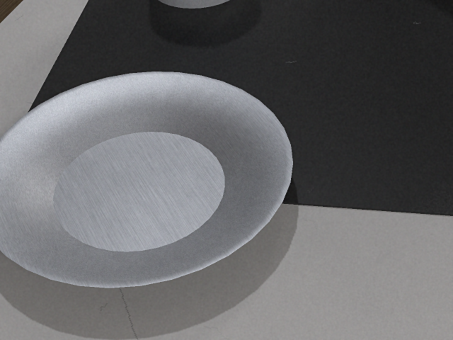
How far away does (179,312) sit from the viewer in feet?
1.193

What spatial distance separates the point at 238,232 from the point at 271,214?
0.053ft

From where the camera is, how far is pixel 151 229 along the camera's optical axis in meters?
0.393

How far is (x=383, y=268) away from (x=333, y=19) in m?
0.193

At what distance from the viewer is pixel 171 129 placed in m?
0.442

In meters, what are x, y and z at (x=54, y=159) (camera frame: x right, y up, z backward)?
(-0.084, 0.005, -0.428)

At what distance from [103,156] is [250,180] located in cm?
7.9

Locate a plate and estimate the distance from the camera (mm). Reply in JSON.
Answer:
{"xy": [139, 178], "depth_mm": 418}

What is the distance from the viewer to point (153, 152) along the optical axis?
1.417 feet

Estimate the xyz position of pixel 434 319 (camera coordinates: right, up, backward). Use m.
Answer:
(0.084, -0.060, -0.351)

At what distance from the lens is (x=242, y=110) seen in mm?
433

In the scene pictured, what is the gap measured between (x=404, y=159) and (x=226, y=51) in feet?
0.432

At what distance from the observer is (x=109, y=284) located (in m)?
0.352

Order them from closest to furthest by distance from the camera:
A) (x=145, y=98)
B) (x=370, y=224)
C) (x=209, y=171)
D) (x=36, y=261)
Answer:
1. (x=36, y=261)
2. (x=370, y=224)
3. (x=209, y=171)
4. (x=145, y=98)

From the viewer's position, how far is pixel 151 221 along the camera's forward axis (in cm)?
39.7

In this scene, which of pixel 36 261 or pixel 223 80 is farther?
pixel 223 80

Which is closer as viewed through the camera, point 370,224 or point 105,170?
point 370,224

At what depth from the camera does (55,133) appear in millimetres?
436
